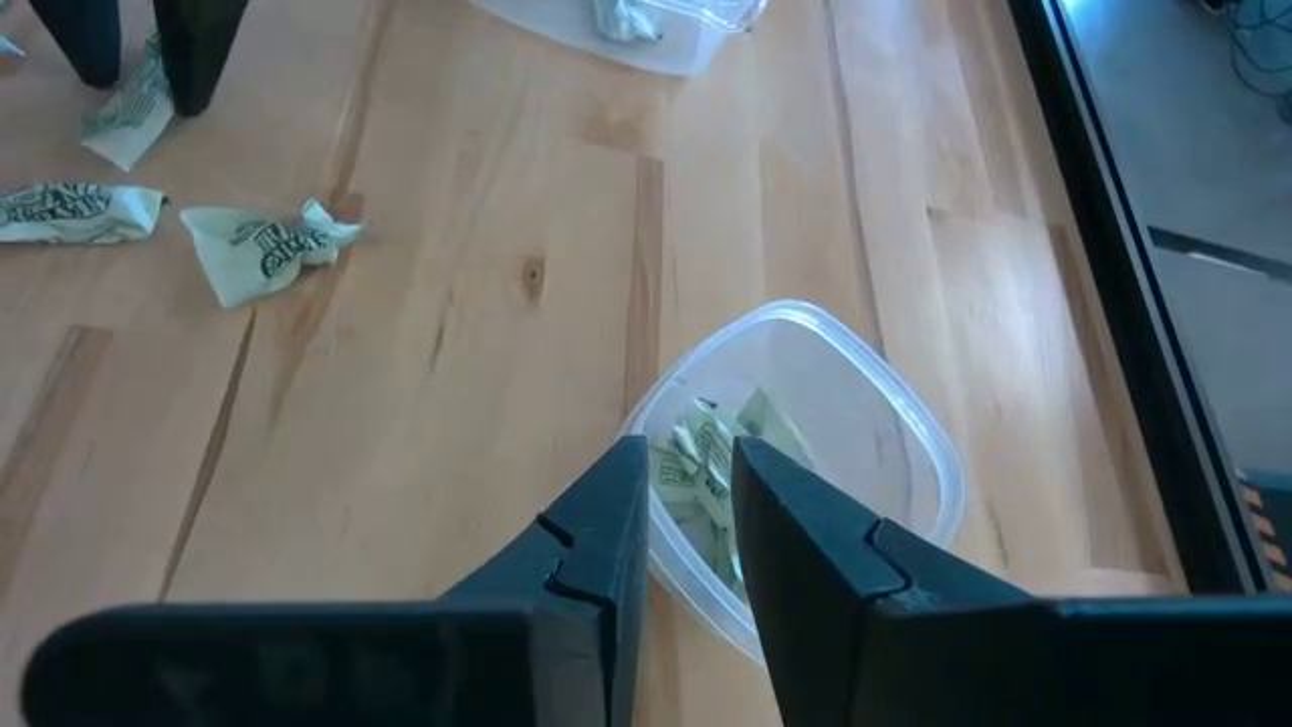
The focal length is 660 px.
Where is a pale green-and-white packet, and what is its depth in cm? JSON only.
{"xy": [51, 213], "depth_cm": 18.6}
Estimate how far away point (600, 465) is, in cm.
9.3
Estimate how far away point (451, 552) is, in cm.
18.6
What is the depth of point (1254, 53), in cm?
254.2
